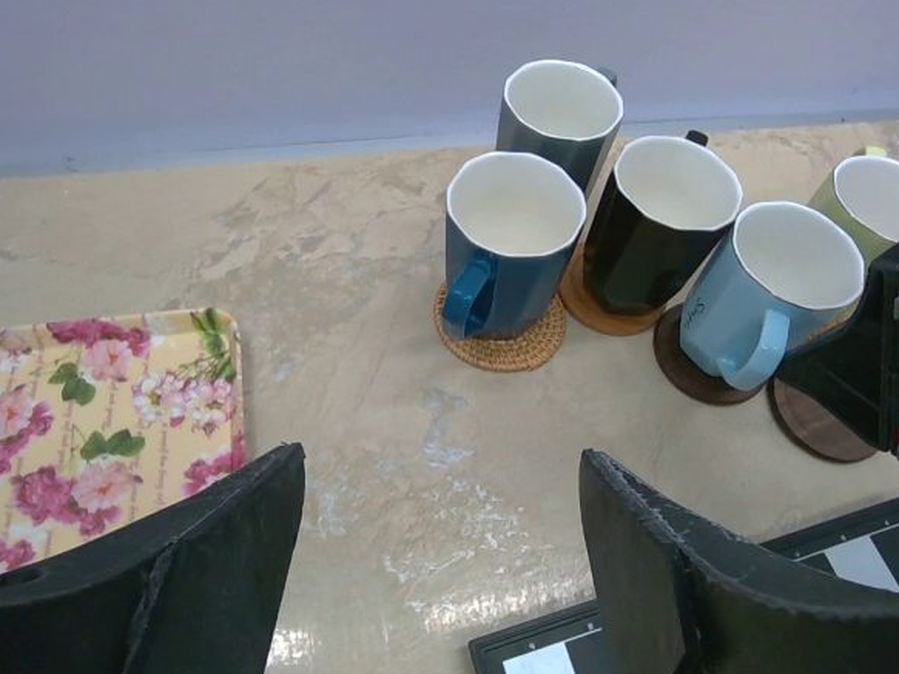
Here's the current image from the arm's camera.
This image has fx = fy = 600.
Q1. In a left-right flipped copy of this picture, which side would the dark blue cup seen at (517, 212) be on relative to the black cup seen at (671, 198), left or right?
A1. right

Q2. For a person standing where the camera is and facing the same way, which hand, left or right, is nearer to the dark brown coaster seen at (805, 421)?
A2. right

Q3. If the dark blue cup seen at (517, 212) were pulled directly toward the black cup seen at (671, 198), would it move to the left or right in the image?
A3. right

Q4. Suppose the arm on whichever side of the frame is closer handles the light blue cup seen at (788, 270). Is that the left-side arm?
A4. no

